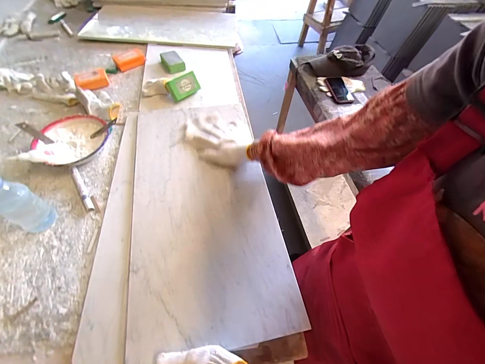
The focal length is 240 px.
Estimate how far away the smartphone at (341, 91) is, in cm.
94.0
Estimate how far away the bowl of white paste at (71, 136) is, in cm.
60.8
